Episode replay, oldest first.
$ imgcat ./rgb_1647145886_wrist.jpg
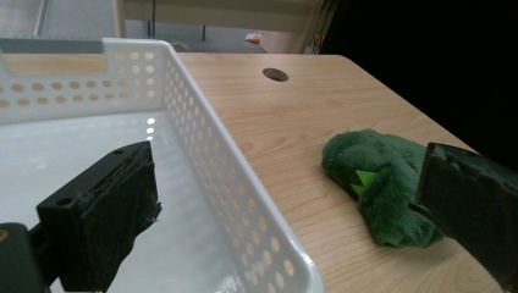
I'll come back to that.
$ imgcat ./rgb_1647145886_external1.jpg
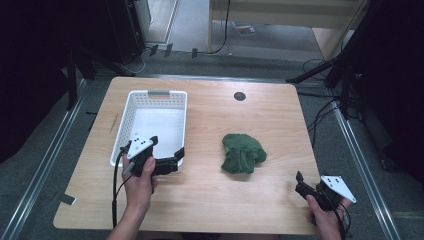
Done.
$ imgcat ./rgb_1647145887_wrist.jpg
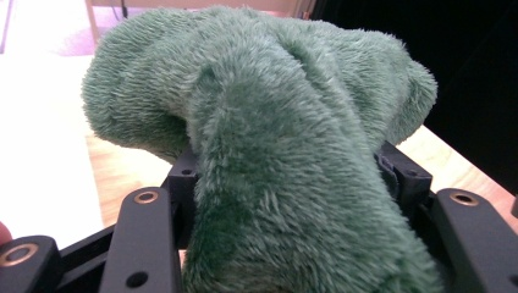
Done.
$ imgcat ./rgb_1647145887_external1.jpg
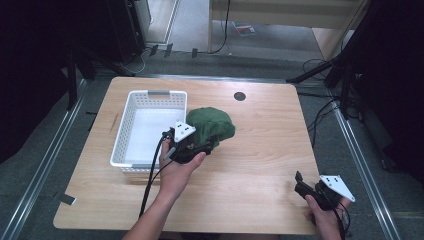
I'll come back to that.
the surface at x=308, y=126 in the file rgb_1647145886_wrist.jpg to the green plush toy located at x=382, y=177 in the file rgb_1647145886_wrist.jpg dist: 145mm.
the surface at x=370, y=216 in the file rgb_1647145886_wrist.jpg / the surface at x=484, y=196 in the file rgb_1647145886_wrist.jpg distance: 213mm.
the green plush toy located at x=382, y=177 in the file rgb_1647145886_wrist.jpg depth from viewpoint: 262mm.
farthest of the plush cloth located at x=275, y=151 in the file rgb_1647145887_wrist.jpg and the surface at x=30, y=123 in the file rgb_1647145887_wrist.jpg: The surface at x=30, y=123 in the file rgb_1647145887_wrist.jpg.
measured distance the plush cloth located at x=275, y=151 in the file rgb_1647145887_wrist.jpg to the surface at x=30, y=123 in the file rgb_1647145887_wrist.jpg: 286mm.
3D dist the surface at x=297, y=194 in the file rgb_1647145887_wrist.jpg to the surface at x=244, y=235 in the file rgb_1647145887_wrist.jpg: 16mm.
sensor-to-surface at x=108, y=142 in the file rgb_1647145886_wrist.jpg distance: 272mm.
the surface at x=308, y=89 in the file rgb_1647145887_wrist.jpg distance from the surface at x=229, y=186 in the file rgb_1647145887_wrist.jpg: 33mm.
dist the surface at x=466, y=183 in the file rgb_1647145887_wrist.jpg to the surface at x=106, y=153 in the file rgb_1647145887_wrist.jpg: 441mm.
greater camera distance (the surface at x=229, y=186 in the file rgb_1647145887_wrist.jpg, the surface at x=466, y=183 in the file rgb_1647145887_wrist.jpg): The surface at x=466, y=183 in the file rgb_1647145887_wrist.jpg.
